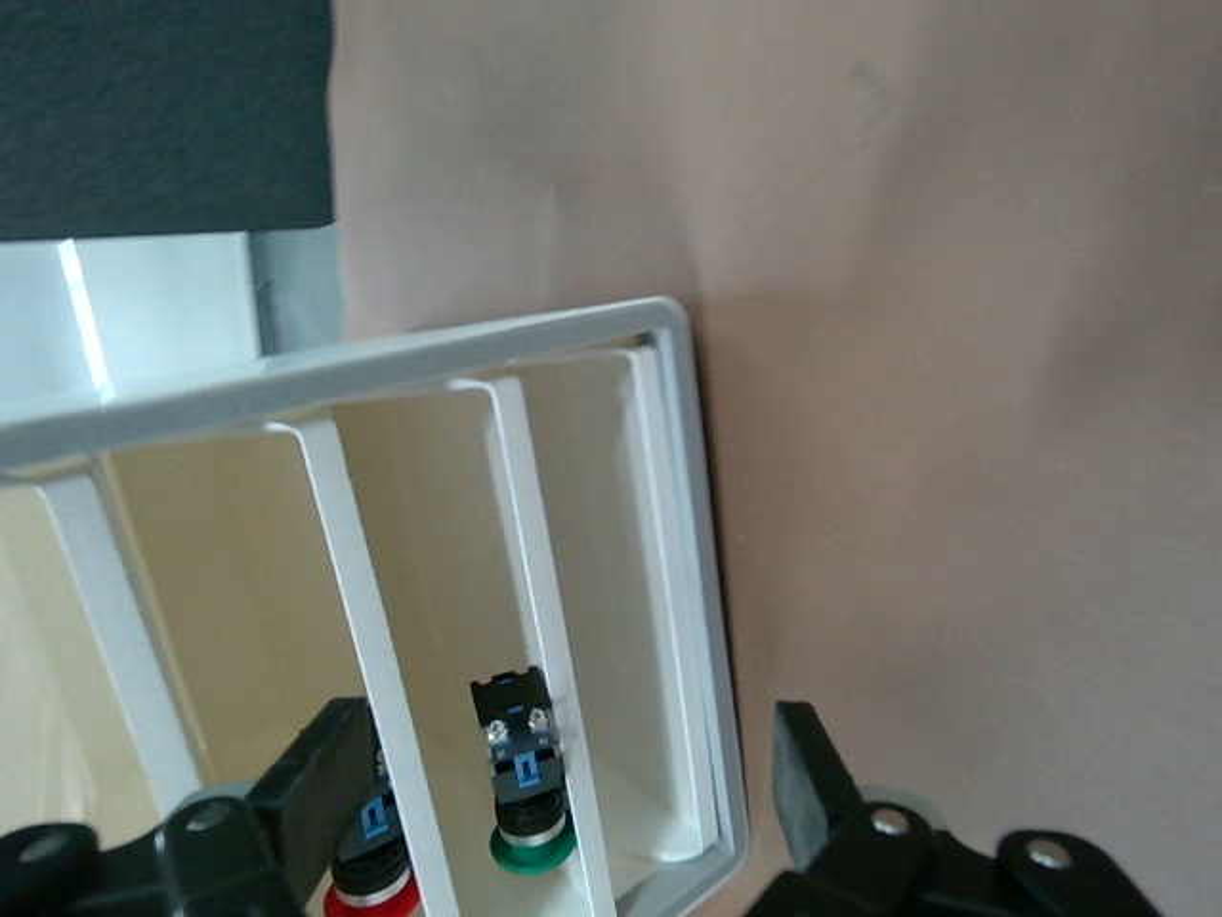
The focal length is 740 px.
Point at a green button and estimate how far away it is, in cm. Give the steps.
Pixel: (526, 812)
Opposite edges: (506, 673), (538, 873)
Size in pixels = sqrt((538 - 506)^2 + (873 - 673)^2) = 203 px
Actual size ≈ 8.3 cm
Depth = focal length * actual size / size in pixels = 740 * 8.3 / 203 = 30.3 cm
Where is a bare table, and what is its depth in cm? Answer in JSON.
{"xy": [953, 287], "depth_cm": 22.3}
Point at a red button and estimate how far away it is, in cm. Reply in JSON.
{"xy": [367, 881], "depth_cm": 27.8}
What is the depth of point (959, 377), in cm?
22.8
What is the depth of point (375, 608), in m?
0.250
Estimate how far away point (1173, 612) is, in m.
0.195
